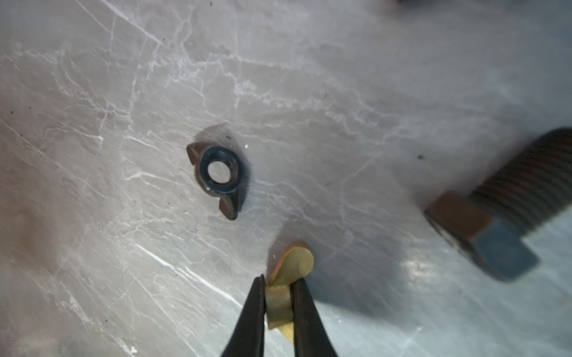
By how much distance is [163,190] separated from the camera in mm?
115

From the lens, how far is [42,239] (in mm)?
171

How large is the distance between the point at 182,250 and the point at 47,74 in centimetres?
13.9

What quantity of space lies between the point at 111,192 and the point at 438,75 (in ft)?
0.587

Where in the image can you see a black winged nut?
(218, 176)

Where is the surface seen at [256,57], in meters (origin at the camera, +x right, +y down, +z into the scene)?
(-0.010, -0.045, 0.084)

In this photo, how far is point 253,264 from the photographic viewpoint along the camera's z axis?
0.342 ft

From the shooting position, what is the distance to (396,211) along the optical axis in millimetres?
78

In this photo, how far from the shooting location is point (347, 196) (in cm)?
8.3

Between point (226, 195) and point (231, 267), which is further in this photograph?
point (231, 267)

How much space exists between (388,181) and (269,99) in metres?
0.057

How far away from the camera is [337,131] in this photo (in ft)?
0.260

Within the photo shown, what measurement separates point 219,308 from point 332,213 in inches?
3.47

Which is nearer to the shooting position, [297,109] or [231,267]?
[297,109]

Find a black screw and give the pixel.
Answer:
[495, 216]

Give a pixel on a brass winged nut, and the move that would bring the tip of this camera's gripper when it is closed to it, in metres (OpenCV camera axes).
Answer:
[293, 263], offset (0.007, -0.013, -0.005)

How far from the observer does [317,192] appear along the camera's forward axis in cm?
8.6

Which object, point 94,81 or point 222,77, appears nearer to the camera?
point 222,77

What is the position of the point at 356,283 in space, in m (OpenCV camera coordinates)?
(0.034, 0.045, 0.088)

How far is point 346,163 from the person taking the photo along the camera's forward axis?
0.080 metres
